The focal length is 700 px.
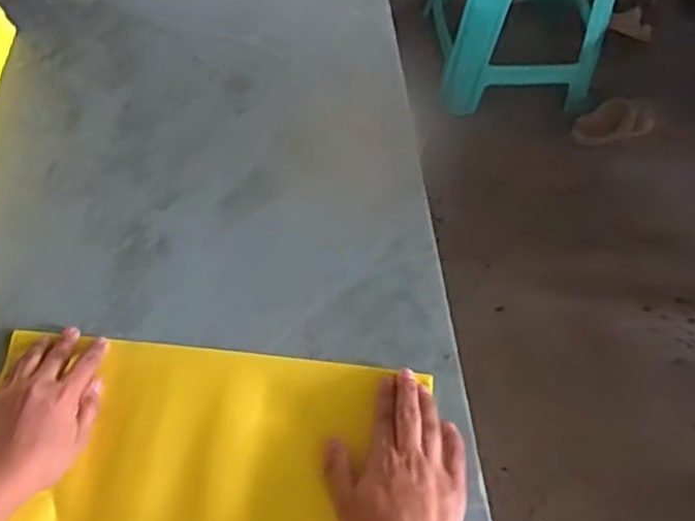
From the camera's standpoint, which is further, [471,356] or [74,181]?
[471,356]

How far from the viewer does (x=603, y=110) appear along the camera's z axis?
1.871m

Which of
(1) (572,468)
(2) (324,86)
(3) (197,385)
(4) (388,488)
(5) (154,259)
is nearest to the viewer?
(4) (388,488)

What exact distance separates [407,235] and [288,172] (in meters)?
0.137

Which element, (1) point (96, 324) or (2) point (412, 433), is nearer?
(2) point (412, 433)

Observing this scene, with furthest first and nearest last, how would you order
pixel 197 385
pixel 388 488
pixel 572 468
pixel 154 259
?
pixel 572 468, pixel 154 259, pixel 197 385, pixel 388 488

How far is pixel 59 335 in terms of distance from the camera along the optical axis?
0.595 meters

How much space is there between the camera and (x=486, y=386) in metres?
1.570

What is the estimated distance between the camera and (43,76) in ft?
2.534

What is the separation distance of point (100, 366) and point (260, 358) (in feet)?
0.443

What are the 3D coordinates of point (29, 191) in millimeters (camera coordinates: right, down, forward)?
(-326, -71, 683)

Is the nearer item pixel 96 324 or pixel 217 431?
pixel 217 431

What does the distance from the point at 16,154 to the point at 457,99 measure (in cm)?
135.6

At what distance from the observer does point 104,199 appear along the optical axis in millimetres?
678

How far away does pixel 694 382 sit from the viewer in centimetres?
168.3

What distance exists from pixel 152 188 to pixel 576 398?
112.7cm

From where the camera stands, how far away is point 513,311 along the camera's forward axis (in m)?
1.619

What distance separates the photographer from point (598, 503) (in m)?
1.436

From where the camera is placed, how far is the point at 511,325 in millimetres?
1602

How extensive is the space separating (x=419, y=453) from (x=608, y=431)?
1.078m

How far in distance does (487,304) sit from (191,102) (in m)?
1.036

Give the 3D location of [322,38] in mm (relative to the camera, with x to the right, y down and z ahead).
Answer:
(-31, -254, 794)

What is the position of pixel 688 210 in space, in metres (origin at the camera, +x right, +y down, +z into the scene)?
(0.831, -0.126, 1.848)
